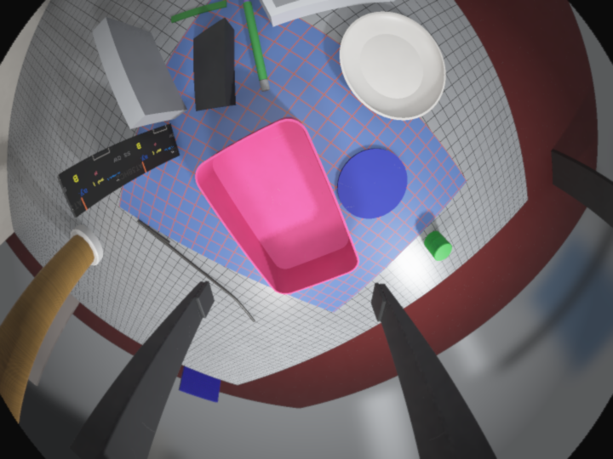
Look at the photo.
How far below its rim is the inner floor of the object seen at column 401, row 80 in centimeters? 1.4
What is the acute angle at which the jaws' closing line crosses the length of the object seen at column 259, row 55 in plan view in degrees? 80
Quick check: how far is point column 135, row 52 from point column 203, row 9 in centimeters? 9.4
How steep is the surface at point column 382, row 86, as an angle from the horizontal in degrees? 0
